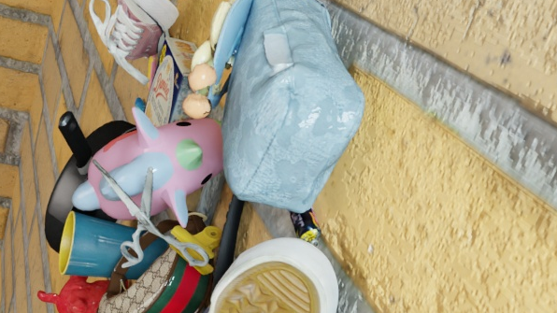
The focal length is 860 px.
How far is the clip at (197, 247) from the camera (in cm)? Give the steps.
Edges: (165, 239), (220, 239)
True size ≈ 5.3 cm
Size in the image = 220 - 165 = 55 px
Depth = focal length × true size / size in the image = 860 × 5.3 / 55 = 82.9 cm
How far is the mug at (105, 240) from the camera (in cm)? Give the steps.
Edges: (66, 219), (168, 247)
True size ≈ 13.0 cm
Size in the image = √((168 - 66)² + (247 - 219)²) = 106 px
Depth = focal length × true size / size in the image = 860 × 13.0 / 106 = 105.5 cm
